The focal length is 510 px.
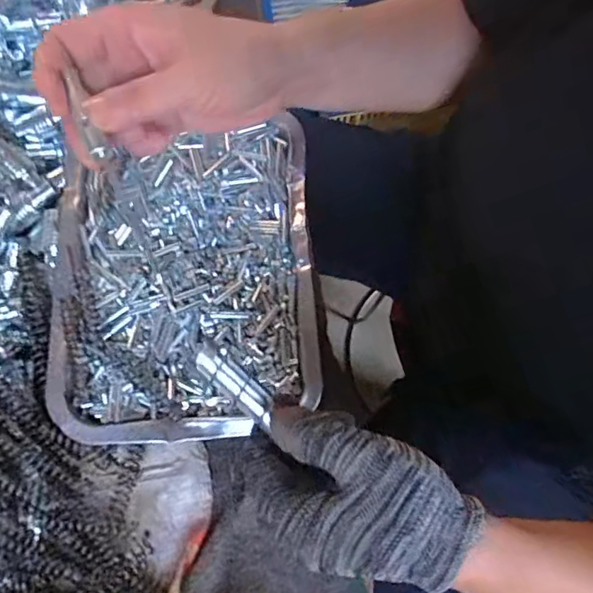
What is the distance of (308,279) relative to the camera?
37.9 centimetres

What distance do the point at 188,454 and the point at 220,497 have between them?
3.7cm

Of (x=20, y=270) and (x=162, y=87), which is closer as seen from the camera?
(x=162, y=87)

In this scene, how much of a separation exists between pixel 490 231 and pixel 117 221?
45.7 centimetres

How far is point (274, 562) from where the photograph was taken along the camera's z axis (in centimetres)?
34.9

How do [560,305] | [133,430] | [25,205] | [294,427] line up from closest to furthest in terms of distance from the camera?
[294,427] < [133,430] < [25,205] < [560,305]

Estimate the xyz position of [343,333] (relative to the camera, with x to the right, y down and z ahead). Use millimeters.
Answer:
(92, 72, 995)

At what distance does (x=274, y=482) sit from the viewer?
257 millimetres

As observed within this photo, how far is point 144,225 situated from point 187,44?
0.153 meters

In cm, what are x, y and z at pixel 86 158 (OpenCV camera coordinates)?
(-10.9, -7.2, 26.7)

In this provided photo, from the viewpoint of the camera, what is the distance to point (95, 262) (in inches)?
14.55

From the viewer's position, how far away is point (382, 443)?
23.9 centimetres

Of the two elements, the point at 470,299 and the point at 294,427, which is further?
the point at 470,299

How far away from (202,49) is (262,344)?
0.195 metres

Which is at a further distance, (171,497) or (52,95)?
(171,497)

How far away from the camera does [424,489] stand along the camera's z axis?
0.784ft

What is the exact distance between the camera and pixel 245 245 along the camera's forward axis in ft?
1.272

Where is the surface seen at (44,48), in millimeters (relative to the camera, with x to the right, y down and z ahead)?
(-128, -125, 259)

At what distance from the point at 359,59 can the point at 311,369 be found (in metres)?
0.213

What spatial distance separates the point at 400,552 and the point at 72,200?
1.064ft

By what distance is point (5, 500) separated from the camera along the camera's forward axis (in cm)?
33.2

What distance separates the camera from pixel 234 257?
1.279ft

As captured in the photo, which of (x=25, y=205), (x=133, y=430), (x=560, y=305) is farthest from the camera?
(x=560, y=305)
